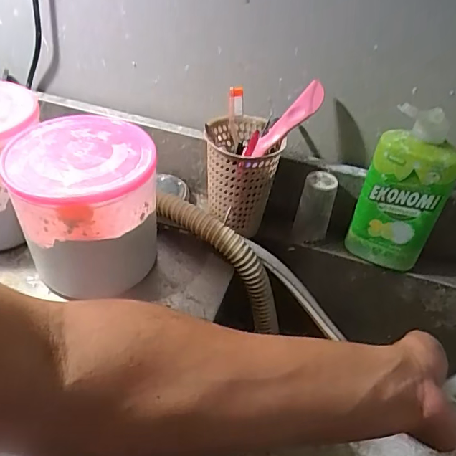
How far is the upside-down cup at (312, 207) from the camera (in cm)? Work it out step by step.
Edge pixels: (324, 170), (304, 243)
Physical size ~ 10.2 cm
Size in the image = sqrt((324 - 304)**2 + (243 - 170)**2) = 76 px
Focal length ~ 470 px
Depth = focal length * physical size / size in the image = 470 * 10.2 / 76 = 63.1 cm
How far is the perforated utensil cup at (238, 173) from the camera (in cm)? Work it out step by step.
Edge pixels: (245, 114), (245, 236)
Physical size ~ 16.3 cm
Size in the image = 236 - 114 = 122 px
Depth = focal length * physical size / size in the image = 470 * 16.3 / 122 = 62.8 cm
